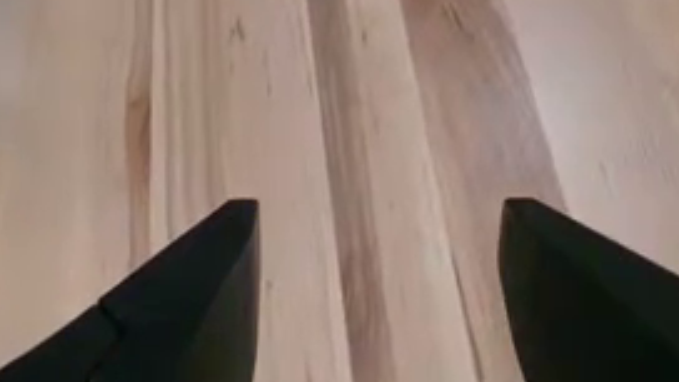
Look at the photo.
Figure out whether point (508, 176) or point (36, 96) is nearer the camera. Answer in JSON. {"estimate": "point (508, 176)"}
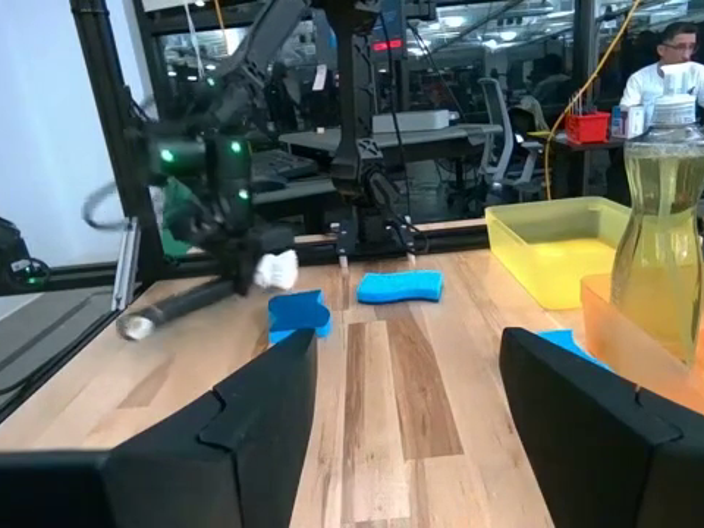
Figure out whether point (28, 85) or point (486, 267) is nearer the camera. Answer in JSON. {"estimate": "point (486, 267)"}
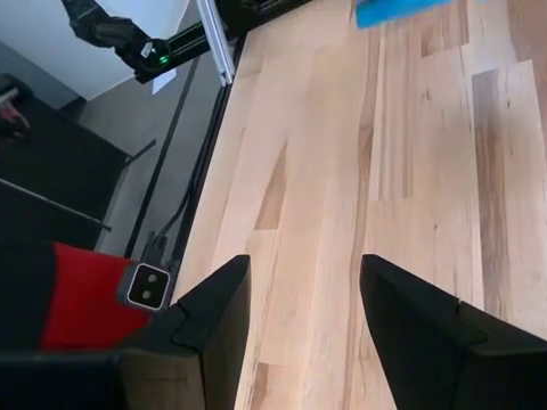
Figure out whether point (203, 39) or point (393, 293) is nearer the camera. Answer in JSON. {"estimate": "point (393, 293)"}
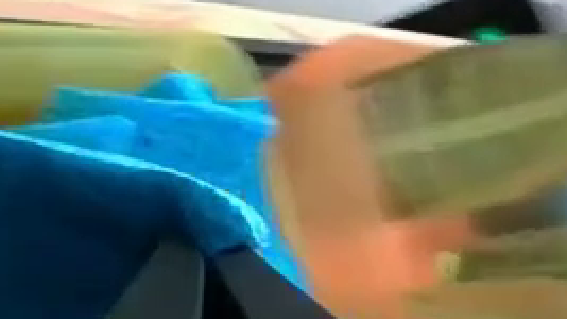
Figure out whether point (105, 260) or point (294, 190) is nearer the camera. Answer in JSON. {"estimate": "point (105, 260)"}
